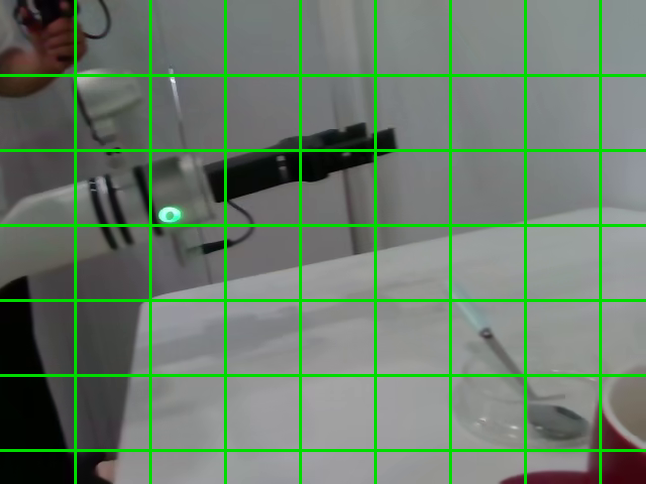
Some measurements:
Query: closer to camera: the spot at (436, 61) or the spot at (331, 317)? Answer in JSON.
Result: {"estimate": "spot at (331, 317)"}
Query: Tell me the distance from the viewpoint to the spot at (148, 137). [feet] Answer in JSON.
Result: {"estimate_ft": 4.9}
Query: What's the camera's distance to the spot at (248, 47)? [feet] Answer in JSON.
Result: {"estimate_ft": 5.0}
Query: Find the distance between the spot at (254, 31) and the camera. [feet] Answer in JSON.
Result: {"estimate_ft": 5.0}
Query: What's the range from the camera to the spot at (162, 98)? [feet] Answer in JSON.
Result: {"estimate_ft": 4.8}
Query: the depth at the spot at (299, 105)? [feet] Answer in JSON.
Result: {"estimate_ft": 5.3}
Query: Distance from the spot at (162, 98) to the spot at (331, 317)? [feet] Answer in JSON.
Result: {"estimate_ft": 3.6}
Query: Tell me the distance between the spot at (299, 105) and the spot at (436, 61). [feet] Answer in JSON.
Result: {"estimate_ft": 1.7}
